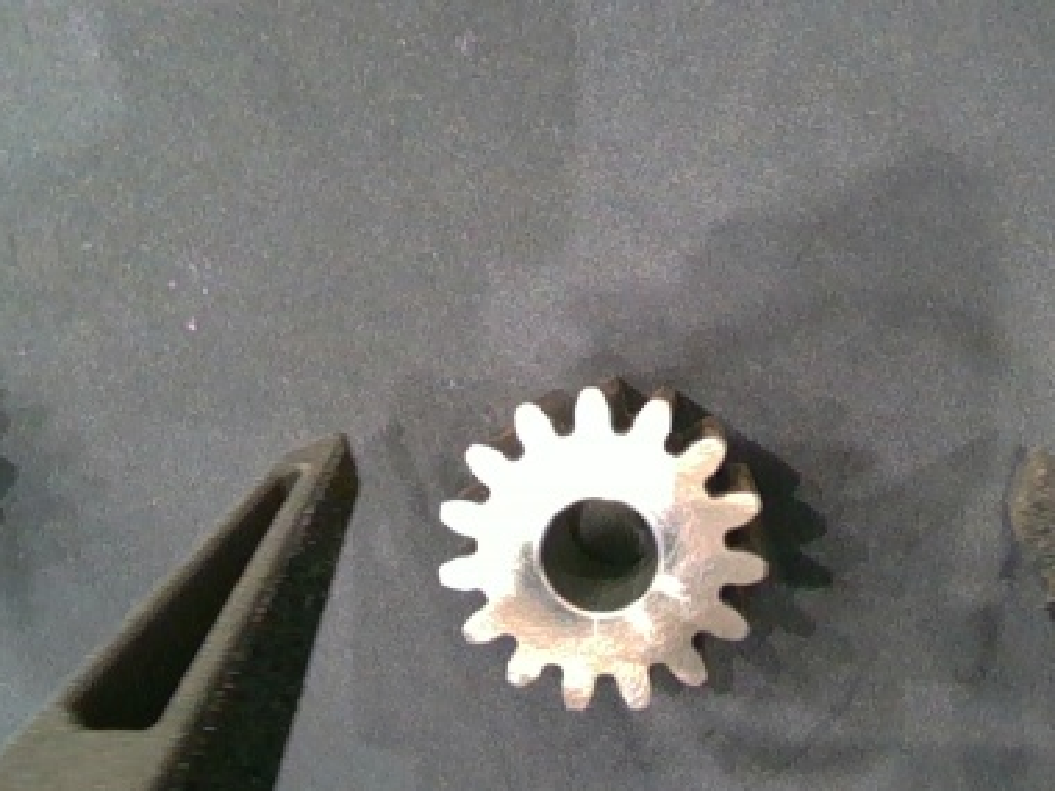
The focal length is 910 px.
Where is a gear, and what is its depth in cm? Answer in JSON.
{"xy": [601, 567], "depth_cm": 12.3}
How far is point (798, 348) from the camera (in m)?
0.131
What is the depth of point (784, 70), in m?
0.123
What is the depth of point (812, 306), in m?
0.129
